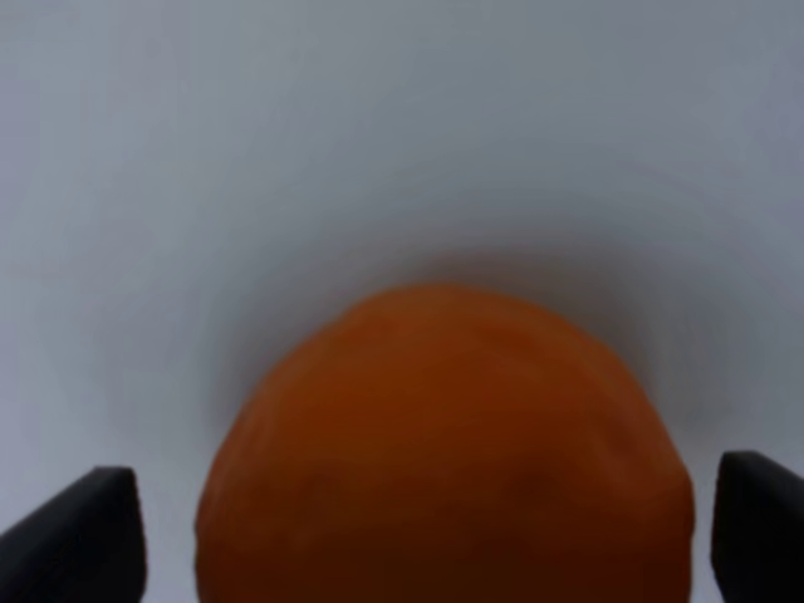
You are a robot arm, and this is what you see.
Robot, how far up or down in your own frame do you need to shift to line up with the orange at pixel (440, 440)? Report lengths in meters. Shift 0.022 m up to line up.
